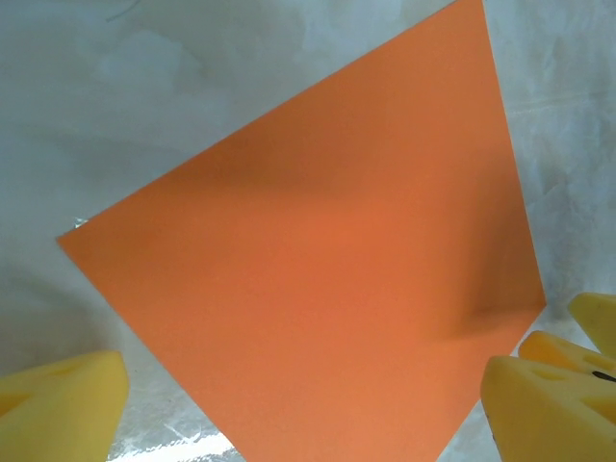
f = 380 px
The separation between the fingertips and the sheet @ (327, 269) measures 4.9 cm.
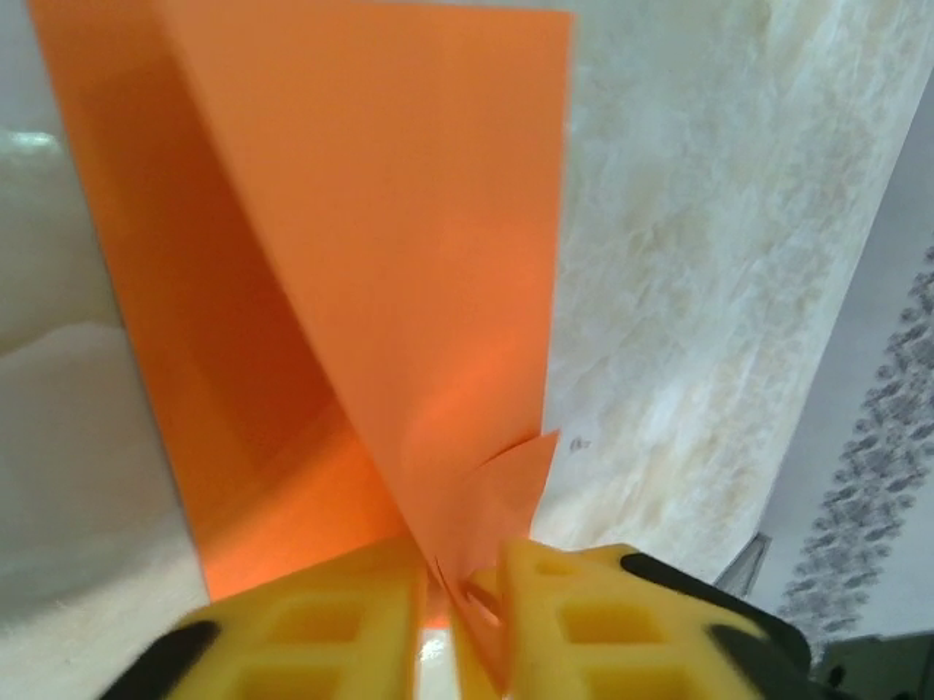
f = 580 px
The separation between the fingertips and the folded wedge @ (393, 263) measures 5.4 cm.
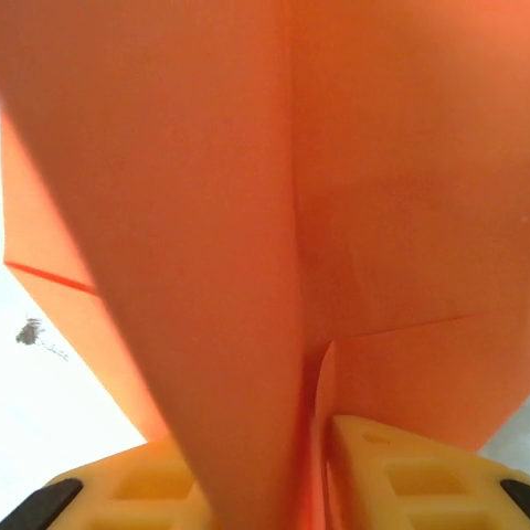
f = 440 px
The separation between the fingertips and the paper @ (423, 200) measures 5.5 cm.
